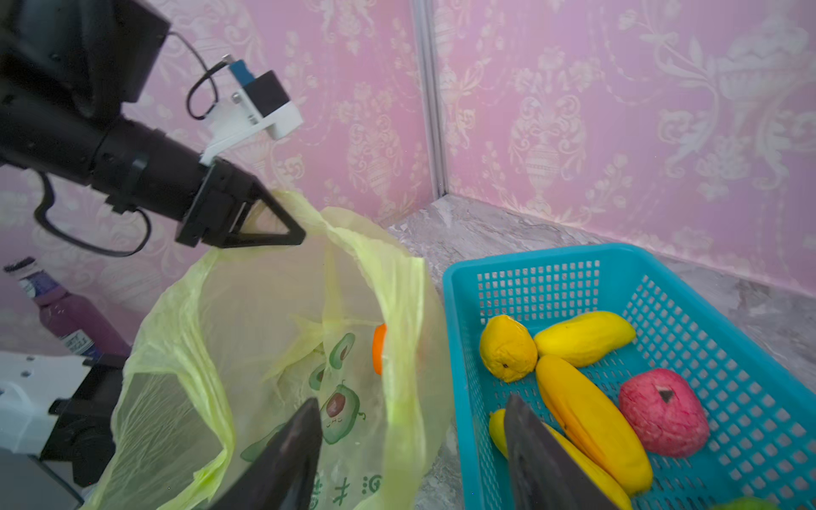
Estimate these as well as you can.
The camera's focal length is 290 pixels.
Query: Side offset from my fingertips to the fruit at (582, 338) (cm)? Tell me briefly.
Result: Looks like 21.0 cm to the right.
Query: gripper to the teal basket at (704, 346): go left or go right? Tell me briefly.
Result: Right, that's it.
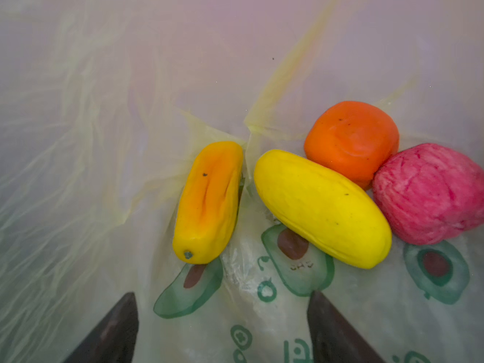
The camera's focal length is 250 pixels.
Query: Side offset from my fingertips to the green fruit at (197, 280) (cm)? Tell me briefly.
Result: Looks like 1.6 cm to the left.
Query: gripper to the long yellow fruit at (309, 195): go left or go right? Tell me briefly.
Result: Right, that's it.
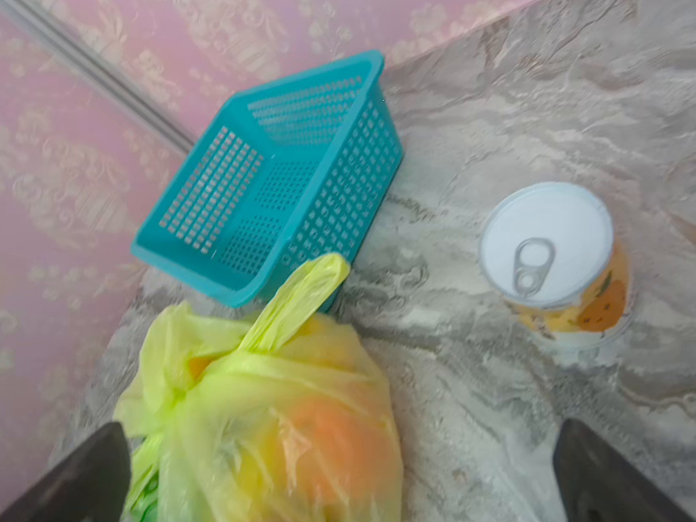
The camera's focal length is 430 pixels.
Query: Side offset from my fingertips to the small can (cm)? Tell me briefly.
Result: Looks like 12.1 cm to the right.
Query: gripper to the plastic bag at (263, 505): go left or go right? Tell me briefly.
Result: Left, that's it.
